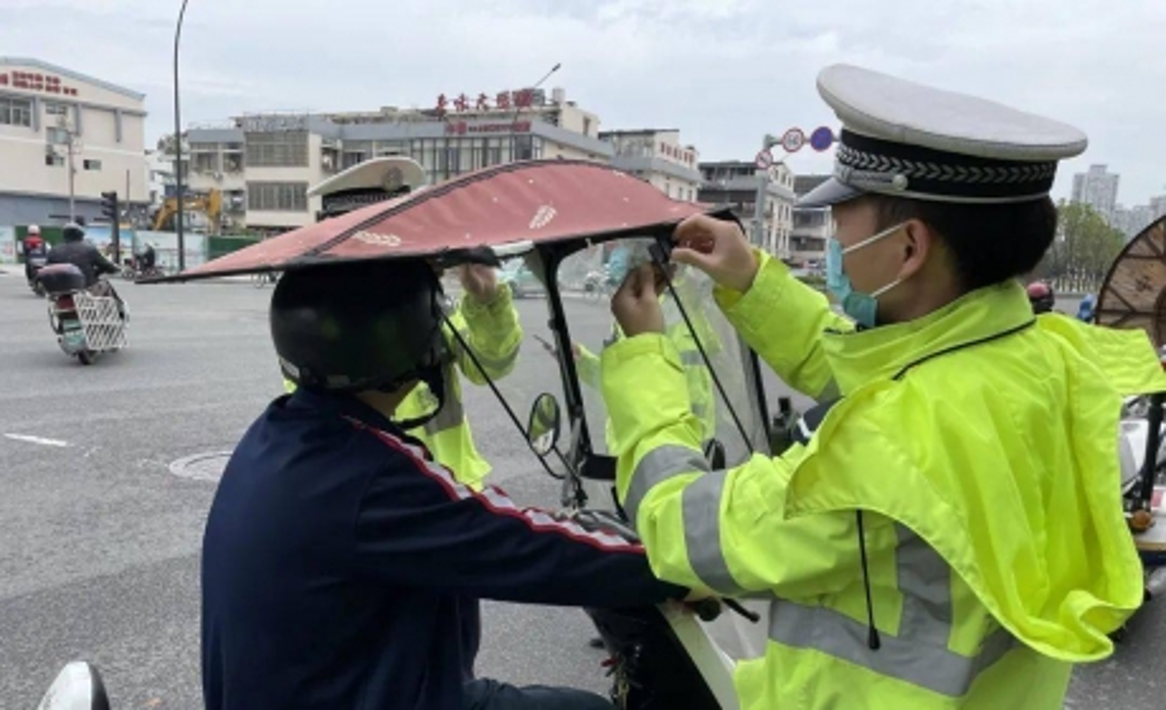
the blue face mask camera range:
1.86 meters
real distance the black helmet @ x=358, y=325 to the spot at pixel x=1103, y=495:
1.13 meters
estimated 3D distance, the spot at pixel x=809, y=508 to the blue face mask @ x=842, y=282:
0.40 meters
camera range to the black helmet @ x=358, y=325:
1.90 meters
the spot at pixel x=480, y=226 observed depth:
1.80 meters
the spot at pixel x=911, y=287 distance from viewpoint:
1.76 meters
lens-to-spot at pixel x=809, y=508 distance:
1.64 meters
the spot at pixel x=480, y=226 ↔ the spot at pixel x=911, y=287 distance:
0.63 meters
